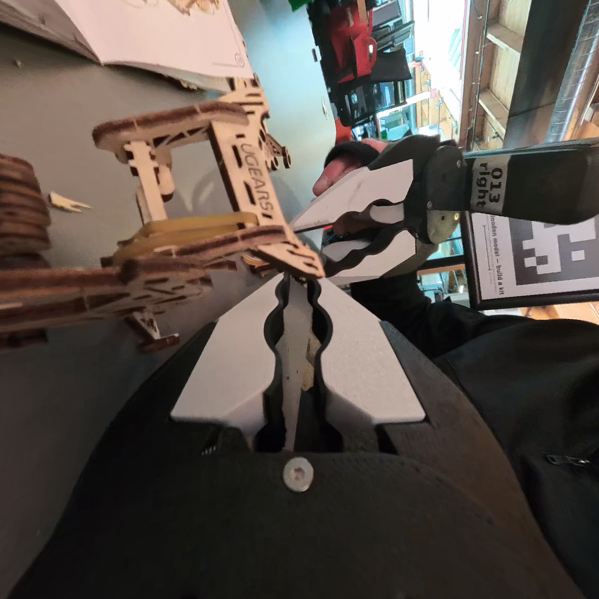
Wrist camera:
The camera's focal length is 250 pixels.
Need depth of the spot at (309, 295) from the camera. Give it in cm. -> 13.0
Report the point-to-point distance between the spot at (309, 295) and the spot at (543, 225). Give it in cm. -> 65.9
From the camera's viewpoint, is the spot at (571, 82) closer in than the spot at (561, 328)? -> no
does the camera sit more than 9 cm from the spot at (235, 78) -> yes
From this vantage point, how far off is the spot at (531, 243) (cm)? -> 53.5
Please tell me the depth of the spot at (543, 225) as seen from the camera. Give it in cm. -> 52.5
For the log: distance between the spot at (392, 125) and the spot at (235, 78) (cm)? -> 560.0
Tell me the distance between the camera and the spot at (392, 125). Give it in cm. -> 456.3
